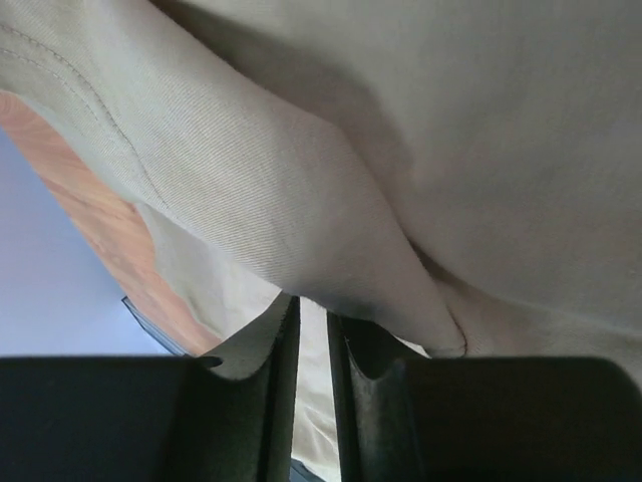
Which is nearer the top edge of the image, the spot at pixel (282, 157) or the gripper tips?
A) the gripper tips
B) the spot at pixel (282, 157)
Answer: B
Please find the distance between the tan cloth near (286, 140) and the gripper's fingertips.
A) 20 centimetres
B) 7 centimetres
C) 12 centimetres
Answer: B
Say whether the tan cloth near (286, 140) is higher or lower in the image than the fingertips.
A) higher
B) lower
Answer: A
